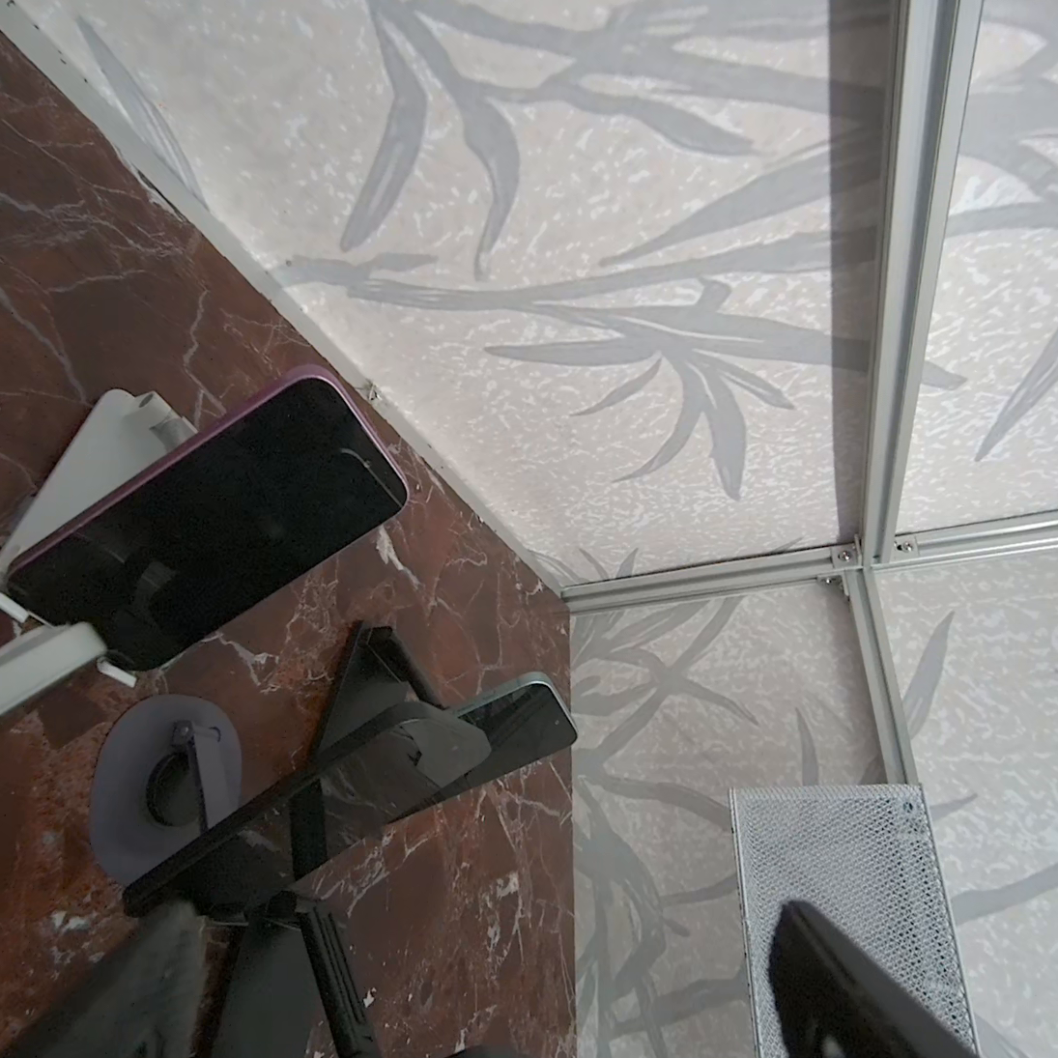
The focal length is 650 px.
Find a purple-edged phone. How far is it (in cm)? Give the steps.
Location: (253, 503)
Edge pixels: (157, 463), (251, 605)
Size in the image = √((251 − 157)² + (605 − 463)²) = 170 px
True size ≈ 7.0 cm
Distance = focal length × true size / size in the image = 650 × 7.0 / 170 = 26.8 cm
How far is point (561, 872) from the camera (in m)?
0.748
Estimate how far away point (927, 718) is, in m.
0.728
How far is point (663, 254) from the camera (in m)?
0.452
